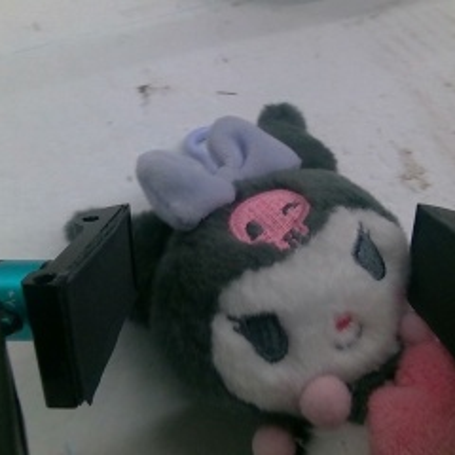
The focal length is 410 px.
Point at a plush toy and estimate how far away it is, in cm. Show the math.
Pixel: (287, 327)
Endpoints: (188, 382), (406, 259)
Span in pixels = sqrt((406 - 188)^2 + (382 - 259)^2) = 250 px
Real span ≈ 5.8 cm
Depth = focal length * real span / span in pixels = 410 * 5.8 / 250 = 9.5 cm
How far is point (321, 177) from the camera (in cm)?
10.0
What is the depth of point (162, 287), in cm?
9.5
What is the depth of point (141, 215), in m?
0.132
